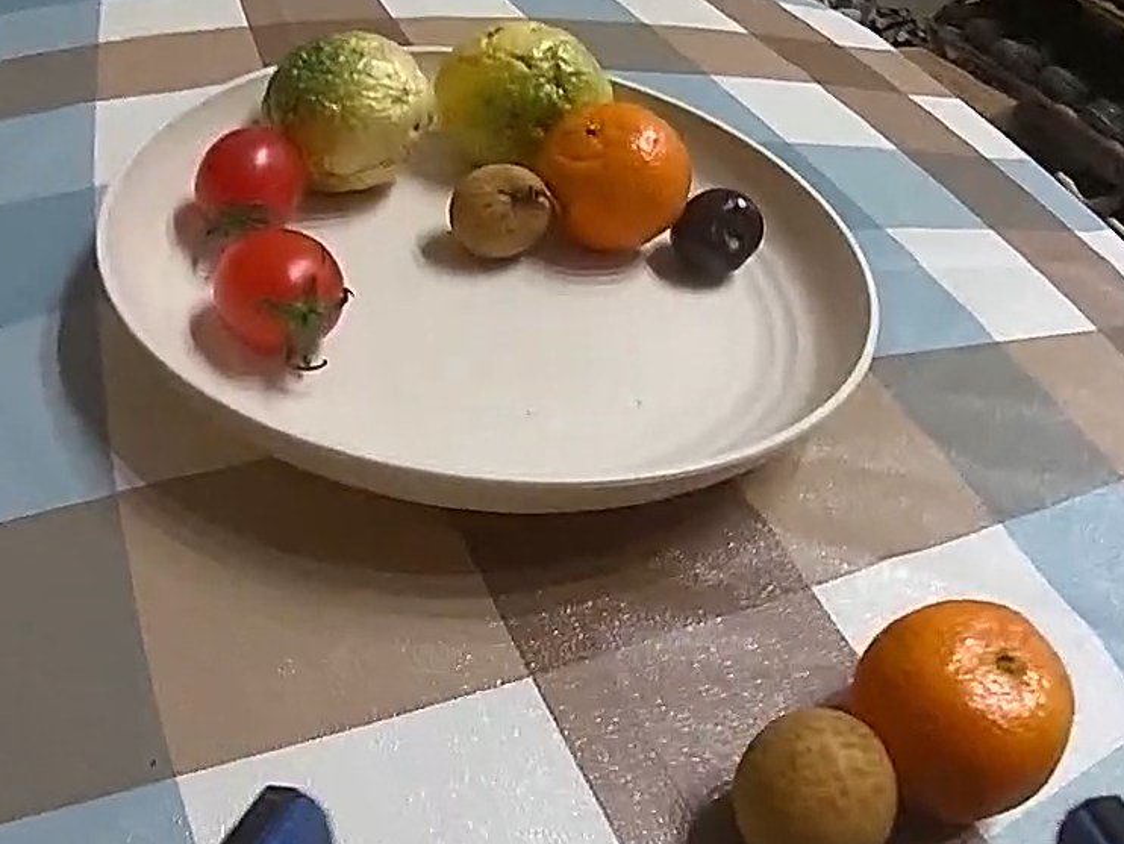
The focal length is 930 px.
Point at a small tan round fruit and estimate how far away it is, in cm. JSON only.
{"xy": [815, 794], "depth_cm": 14.0}
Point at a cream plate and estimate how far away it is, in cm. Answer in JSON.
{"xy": [490, 435], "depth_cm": 19.8}
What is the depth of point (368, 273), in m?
0.223
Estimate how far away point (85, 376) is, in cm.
17.9
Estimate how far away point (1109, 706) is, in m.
0.203
